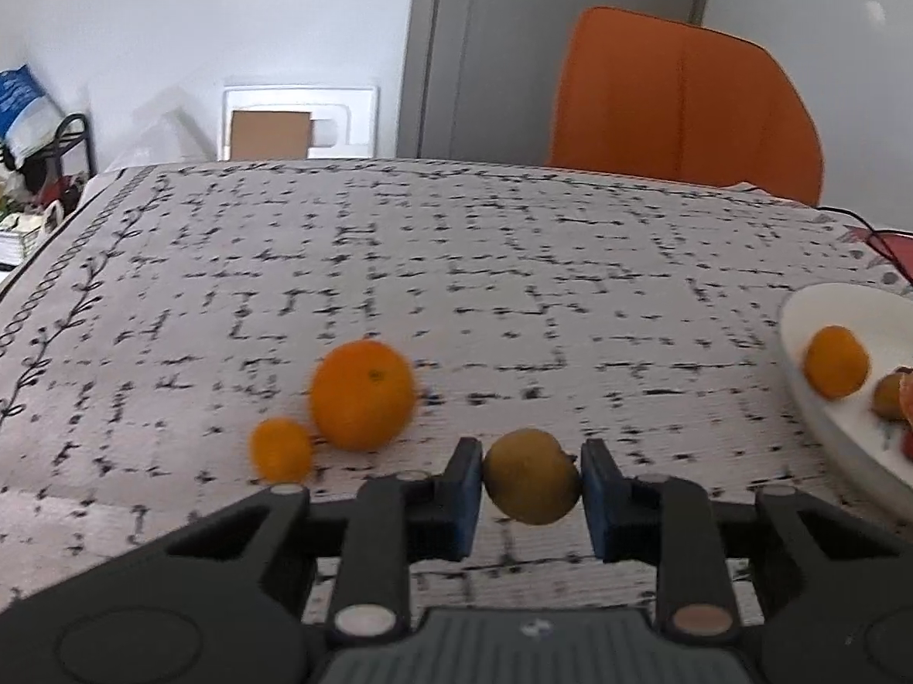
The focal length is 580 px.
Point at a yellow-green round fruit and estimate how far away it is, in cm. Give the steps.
Location: (530, 474)
Endpoints: (493, 502), (565, 454)
Size in the image = √((565 − 493)² + (502 − 454)²) = 87 px
True size ≈ 2.1 cm
Depth = focal length × true size ÷ size in the image = 580 × 2.1 ÷ 87 = 14.0 cm
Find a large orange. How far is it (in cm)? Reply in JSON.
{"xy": [362, 394], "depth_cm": 19.3}
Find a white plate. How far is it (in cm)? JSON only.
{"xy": [899, 331], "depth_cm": 31.9}
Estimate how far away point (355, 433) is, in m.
0.195
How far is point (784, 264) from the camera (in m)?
0.421
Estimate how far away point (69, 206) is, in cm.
123.1
